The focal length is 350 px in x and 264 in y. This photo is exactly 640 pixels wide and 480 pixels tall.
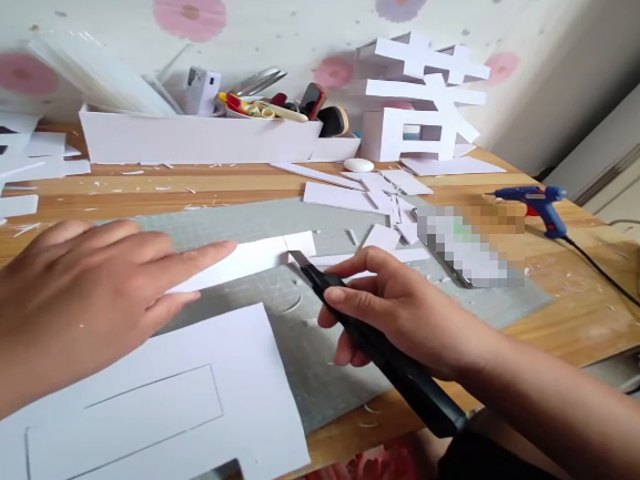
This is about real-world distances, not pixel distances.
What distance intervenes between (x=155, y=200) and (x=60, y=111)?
289 millimetres

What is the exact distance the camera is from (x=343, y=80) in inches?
22.43

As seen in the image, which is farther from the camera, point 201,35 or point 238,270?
point 201,35

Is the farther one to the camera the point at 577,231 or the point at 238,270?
the point at 577,231

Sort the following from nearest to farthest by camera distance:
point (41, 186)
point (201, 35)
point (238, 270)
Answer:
point (238, 270) < point (41, 186) < point (201, 35)

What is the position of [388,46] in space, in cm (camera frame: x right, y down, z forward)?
(10.7, -39.7, 46.6)

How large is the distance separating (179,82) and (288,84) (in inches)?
6.82

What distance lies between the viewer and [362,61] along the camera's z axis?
518 millimetres

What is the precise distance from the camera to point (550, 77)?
27.08 inches

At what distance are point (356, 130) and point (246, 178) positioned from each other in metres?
0.263

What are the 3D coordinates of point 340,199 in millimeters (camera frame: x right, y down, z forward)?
(30, -77, 487)

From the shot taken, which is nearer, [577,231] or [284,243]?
[284,243]

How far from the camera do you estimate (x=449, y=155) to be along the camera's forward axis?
62.8cm

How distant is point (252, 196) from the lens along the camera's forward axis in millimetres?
465

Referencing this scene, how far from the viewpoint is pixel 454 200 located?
1.848ft

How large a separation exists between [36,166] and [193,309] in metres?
0.269

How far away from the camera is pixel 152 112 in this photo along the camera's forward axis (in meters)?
0.410

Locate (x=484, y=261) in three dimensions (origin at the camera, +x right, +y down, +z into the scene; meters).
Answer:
(0.213, 0.034, 0.455)

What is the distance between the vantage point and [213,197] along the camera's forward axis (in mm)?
448

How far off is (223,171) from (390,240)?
0.272 meters

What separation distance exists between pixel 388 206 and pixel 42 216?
406 millimetres

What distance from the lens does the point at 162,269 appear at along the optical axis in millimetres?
208

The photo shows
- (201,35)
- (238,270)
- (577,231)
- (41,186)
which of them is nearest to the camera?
(238,270)
